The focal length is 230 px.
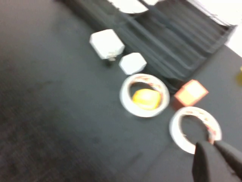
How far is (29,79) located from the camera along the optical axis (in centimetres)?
42.5

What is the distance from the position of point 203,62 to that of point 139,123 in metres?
0.228

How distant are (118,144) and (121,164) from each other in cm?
3.4

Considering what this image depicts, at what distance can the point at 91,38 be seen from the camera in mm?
511

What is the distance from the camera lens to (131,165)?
39.0cm

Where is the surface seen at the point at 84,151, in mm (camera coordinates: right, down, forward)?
(-59, 91, 382)

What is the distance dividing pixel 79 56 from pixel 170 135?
24.5cm

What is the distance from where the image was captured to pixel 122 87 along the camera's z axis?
469 millimetres

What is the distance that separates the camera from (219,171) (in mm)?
88

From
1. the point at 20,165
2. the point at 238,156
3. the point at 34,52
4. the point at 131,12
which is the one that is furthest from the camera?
the point at 131,12

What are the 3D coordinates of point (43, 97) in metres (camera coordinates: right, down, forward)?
(-0.138, 0.003, 0.413)

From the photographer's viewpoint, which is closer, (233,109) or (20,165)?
(20,165)

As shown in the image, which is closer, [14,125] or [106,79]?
[14,125]

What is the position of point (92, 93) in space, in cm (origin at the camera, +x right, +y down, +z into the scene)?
(-5.4, -0.4, 44.3)

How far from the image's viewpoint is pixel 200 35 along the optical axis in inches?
23.80

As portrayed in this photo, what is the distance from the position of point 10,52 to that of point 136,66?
24.8 cm

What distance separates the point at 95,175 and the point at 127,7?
41.6 cm

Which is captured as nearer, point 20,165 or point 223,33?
point 20,165

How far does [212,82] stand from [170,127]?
0.179 metres

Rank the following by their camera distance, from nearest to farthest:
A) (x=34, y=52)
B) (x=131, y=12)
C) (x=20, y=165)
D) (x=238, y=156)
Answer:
(x=238, y=156)
(x=20, y=165)
(x=34, y=52)
(x=131, y=12)

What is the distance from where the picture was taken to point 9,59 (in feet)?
1.426

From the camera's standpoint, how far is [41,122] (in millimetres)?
389

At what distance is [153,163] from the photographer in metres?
0.401
